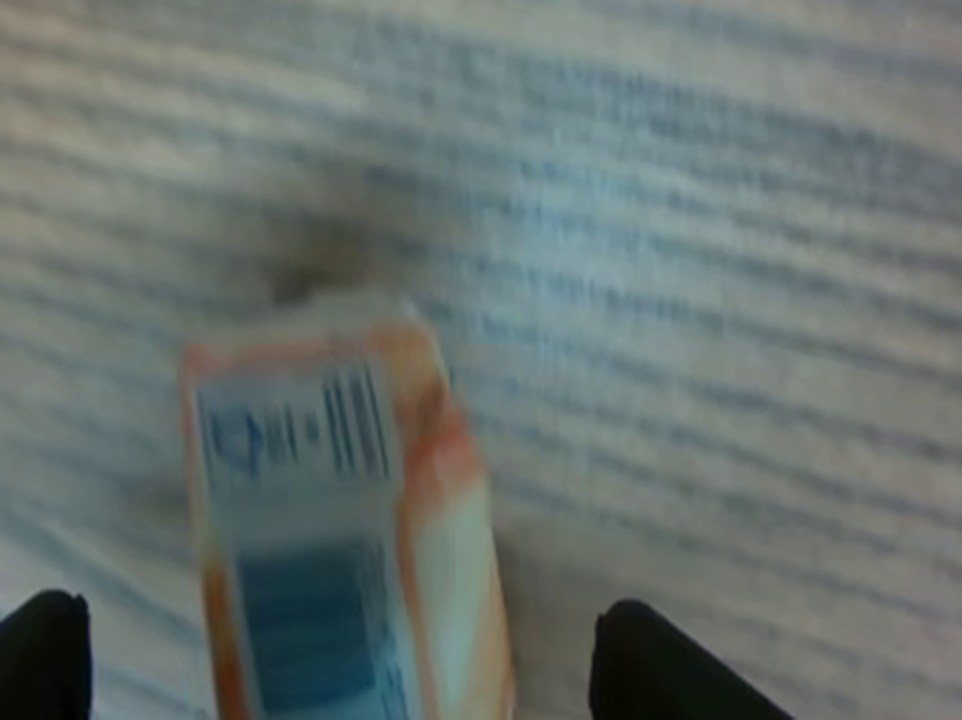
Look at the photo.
1. How far is the Pantree snack pouch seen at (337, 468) from where the fingertips are in inches?
Approx. 1.1 in
